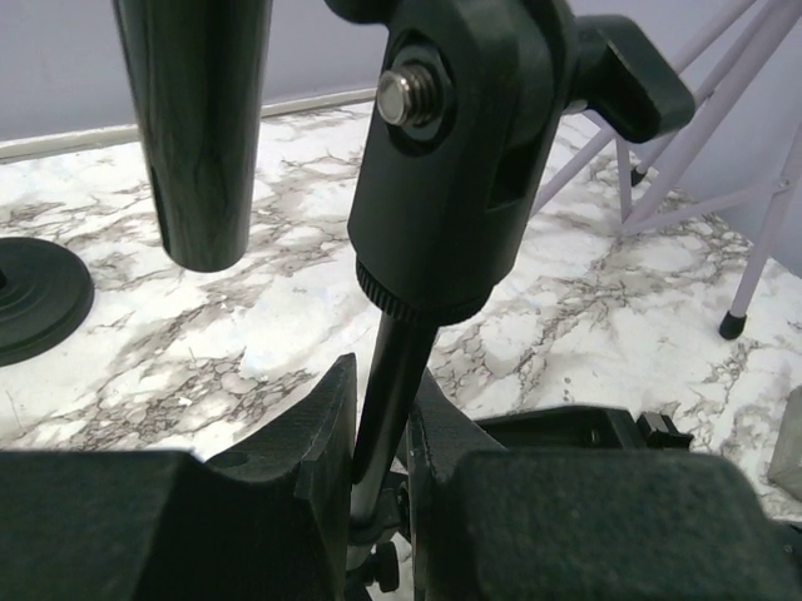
which direction in depth does the black handle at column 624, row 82 travel to get to the round-base mic holder at column 45, row 282: farther from the camera or closer to it?
farther
Looking at this image, is the round-base mic holder at column 45, row 282 placed to the right or the left of the black handle?
left
Picture-wise, is the round-base mic holder at column 45, row 282 up or down from the black handle?
down
